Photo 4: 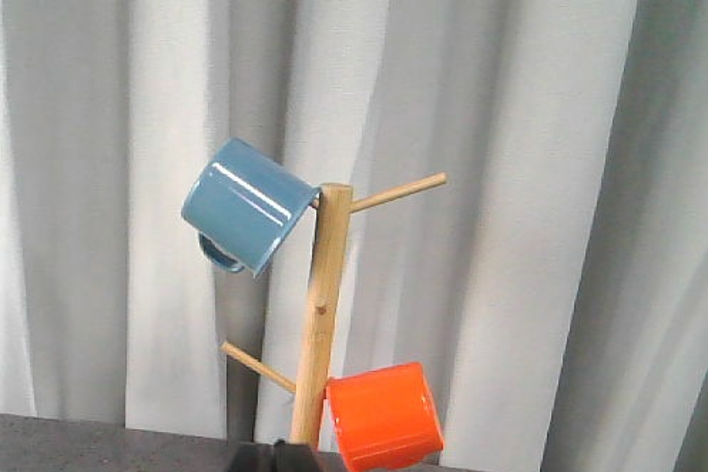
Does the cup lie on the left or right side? left
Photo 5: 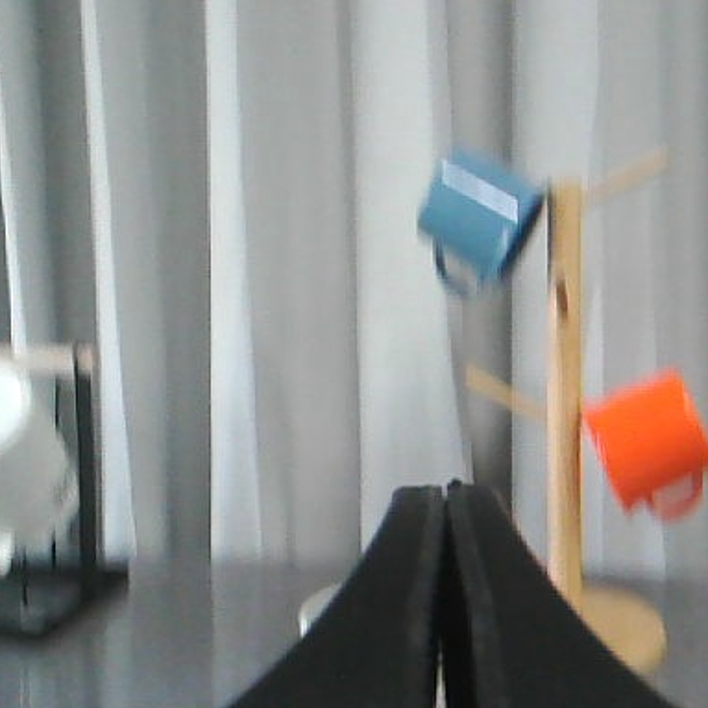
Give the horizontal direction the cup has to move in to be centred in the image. left
